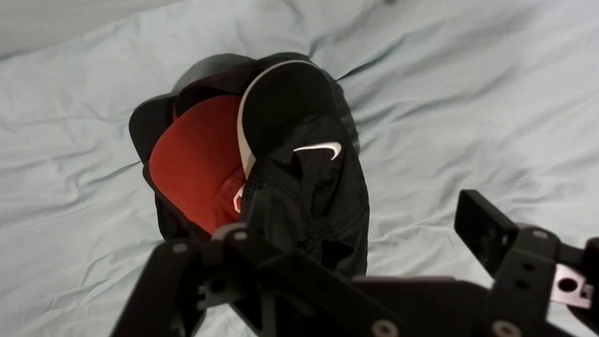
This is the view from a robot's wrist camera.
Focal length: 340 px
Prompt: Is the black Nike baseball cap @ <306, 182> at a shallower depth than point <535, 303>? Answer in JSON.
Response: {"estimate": false}

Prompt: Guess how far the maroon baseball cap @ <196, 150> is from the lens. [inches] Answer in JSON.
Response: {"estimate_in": 12.7}

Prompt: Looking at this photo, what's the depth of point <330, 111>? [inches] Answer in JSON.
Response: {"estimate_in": 13.3}

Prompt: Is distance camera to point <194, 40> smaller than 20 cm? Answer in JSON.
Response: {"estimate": false}

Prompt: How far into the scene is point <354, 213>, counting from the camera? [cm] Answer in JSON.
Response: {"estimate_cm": 33.9}

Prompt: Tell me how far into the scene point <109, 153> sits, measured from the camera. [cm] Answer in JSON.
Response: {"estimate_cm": 47.2}

